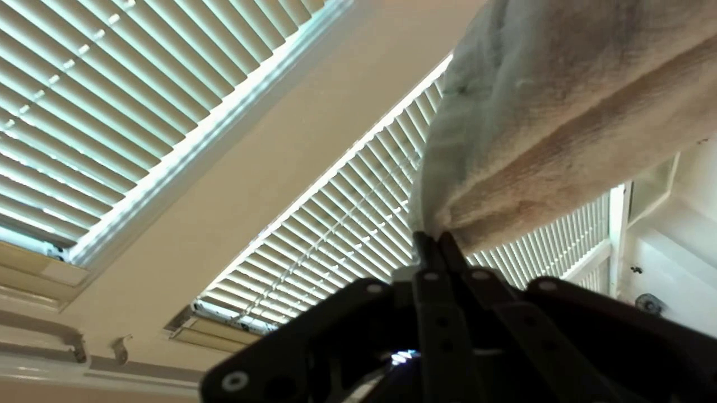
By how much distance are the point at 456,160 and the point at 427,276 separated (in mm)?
52

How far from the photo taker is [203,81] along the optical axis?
42.1cm

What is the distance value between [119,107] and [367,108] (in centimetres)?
27.1

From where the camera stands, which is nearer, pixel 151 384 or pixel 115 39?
pixel 115 39

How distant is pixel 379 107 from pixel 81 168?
33.7 cm

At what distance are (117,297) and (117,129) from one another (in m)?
0.212

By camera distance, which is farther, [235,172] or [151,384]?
[151,384]

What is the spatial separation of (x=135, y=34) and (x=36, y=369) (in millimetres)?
394

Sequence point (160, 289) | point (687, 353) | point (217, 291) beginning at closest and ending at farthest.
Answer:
point (687, 353), point (160, 289), point (217, 291)

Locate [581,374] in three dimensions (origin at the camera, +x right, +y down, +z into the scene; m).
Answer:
(0.042, 0.032, 0.077)

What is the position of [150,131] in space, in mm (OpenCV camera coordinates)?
(-218, -75, 428)

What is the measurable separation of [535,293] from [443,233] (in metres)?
0.049

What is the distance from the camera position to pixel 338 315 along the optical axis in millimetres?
106

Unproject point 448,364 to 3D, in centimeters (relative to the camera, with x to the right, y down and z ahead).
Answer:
(1.8, 3.2, 8.2)

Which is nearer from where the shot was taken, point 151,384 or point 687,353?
point 687,353

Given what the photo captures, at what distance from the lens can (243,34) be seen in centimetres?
41.2

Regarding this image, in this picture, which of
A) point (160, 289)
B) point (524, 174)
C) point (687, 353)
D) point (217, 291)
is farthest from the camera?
point (217, 291)

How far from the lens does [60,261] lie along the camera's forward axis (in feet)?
1.437

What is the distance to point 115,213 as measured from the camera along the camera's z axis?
0.460 meters

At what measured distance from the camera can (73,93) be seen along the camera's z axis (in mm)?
375

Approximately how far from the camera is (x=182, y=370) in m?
0.633

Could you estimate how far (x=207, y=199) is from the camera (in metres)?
0.480

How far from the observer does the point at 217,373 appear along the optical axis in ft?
0.286
